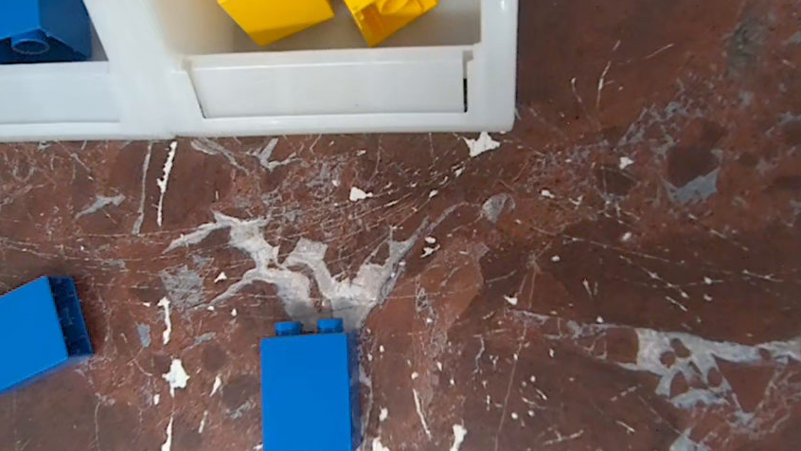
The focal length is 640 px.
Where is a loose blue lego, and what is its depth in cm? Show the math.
Position in the image: (306, 393)
Edge pixels: (261, 391), (357, 387)
Apparent size = √((357 - 261)² + (391 - 387)²) = 96 px
True size ≈ 3.4 cm
Distance from the camera = focal length × true size / apparent size = 640 × 3.4 / 96 = 22.7 cm
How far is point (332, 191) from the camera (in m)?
0.246
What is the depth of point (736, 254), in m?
0.221
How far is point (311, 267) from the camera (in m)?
0.243
